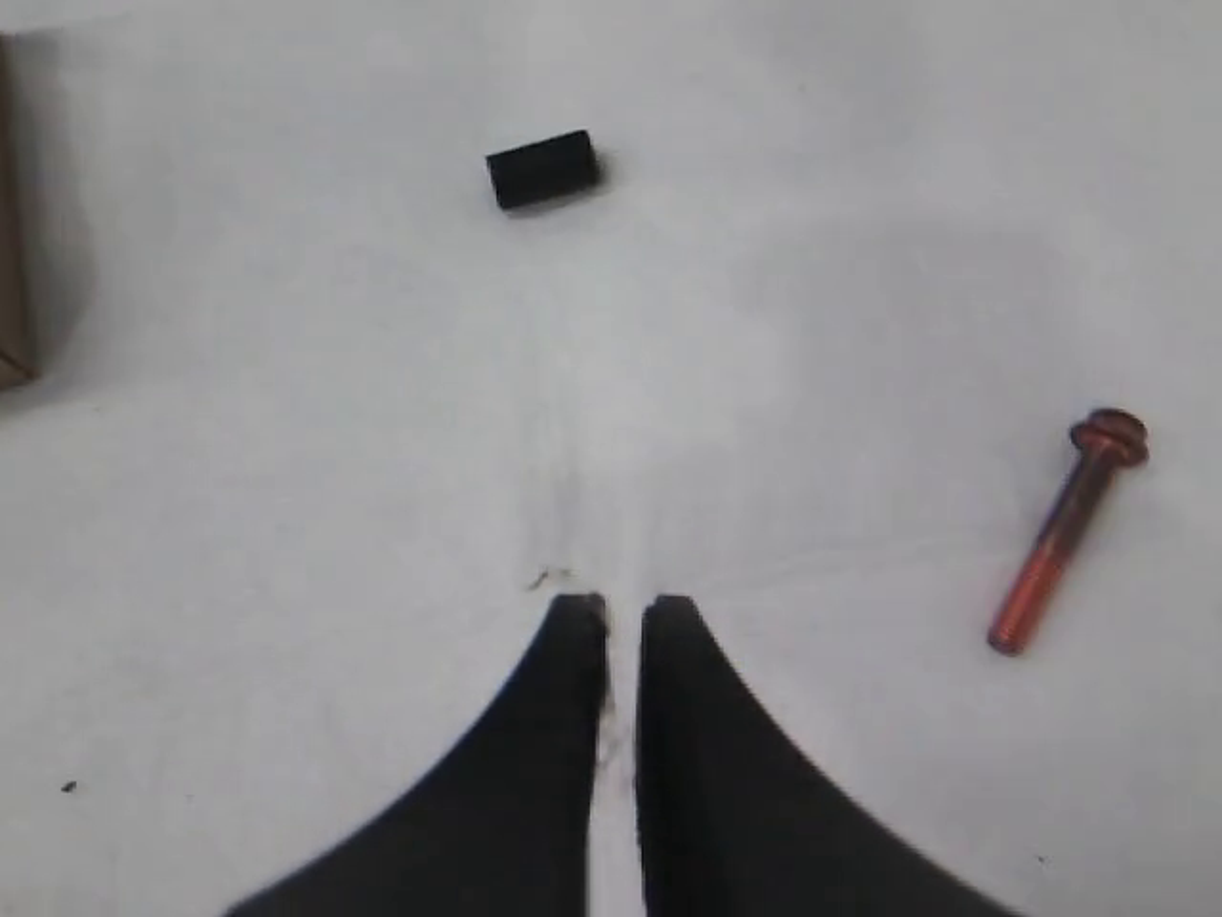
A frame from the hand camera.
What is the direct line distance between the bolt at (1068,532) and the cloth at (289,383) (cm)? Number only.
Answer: 22.7
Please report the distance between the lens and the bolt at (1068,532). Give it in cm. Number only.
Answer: 25.4
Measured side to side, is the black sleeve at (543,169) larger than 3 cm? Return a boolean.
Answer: false
